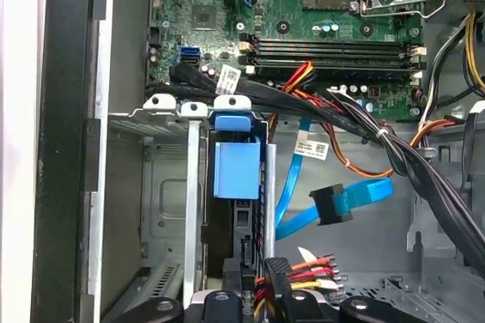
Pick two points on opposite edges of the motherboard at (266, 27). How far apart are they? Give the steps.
Real size ≈ 24.0 cm
Edge pixels: (150, 27), (420, 27)
Apparent size = 420 - 150 = 270 px
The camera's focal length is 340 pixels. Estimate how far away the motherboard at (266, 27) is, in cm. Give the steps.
Depth = focal length * real size / apparent size = 340 * 24.0 / 270 = 30.2 cm
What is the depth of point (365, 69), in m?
0.269
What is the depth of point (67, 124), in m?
0.143
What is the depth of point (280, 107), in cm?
23.6
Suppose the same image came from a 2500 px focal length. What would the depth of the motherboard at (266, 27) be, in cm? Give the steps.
Depth = focal length * real size / apparent size = 2500 * 24.0 / 270 = 222.2 cm
